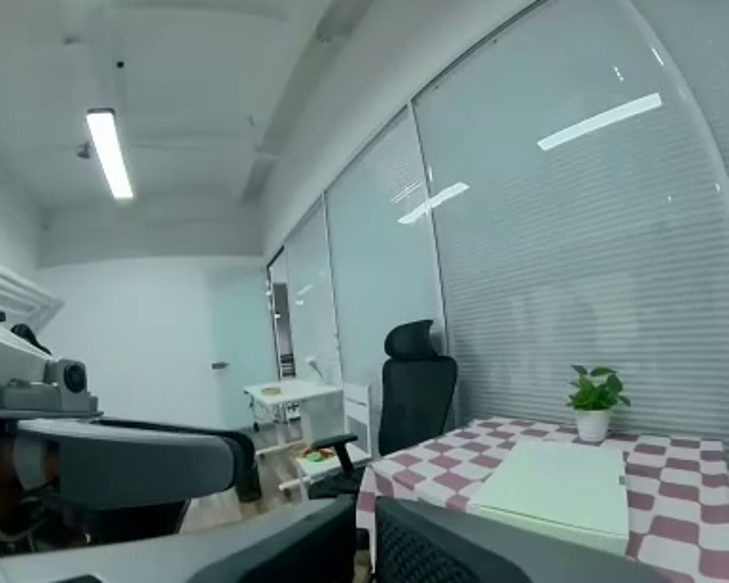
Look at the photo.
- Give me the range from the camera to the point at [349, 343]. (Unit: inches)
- The camera is 81.6 in from the point at [349, 343].
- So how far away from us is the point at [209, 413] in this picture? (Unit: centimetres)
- Approximately 320.0 cm.
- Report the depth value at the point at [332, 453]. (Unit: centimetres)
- 150.8 cm, roughly.
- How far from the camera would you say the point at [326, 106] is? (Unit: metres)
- The camera is 2.427 m from the point at [326, 106].
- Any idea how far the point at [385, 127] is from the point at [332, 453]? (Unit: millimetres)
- Looks like 2025 mm.
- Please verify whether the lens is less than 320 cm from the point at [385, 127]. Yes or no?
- Yes
